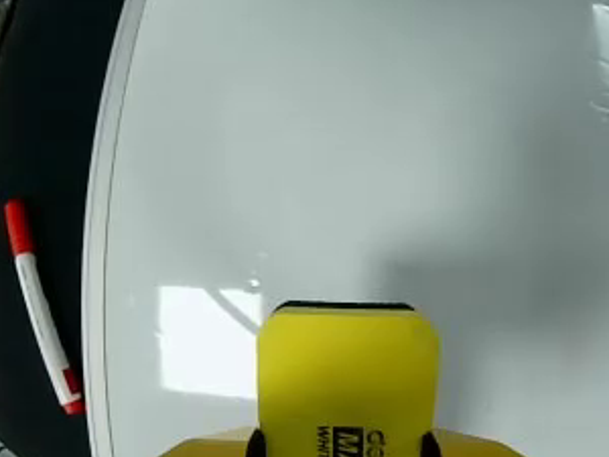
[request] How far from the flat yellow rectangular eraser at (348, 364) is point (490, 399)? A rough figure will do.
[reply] 144 mm.
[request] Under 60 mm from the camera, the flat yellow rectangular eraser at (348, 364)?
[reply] No.
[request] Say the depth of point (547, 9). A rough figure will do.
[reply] 206 mm.
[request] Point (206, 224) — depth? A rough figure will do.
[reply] 225 mm.
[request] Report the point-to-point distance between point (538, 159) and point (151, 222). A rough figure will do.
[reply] 215 mm.
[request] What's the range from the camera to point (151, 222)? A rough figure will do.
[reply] 230 mm.
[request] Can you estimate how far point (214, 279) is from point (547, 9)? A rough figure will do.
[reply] 253 mm.
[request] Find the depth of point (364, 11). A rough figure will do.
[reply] 221 mm.
